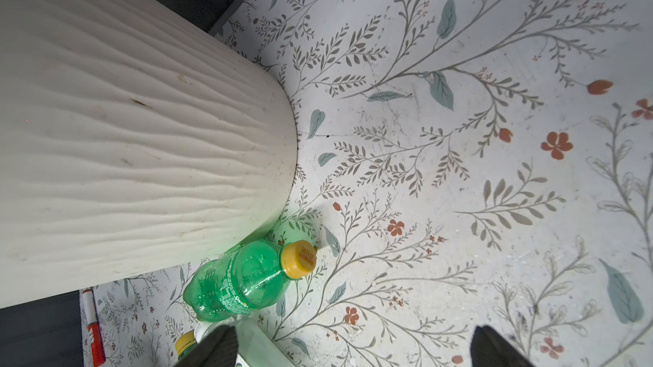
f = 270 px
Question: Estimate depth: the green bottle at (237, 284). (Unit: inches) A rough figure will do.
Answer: approximately 10 inches

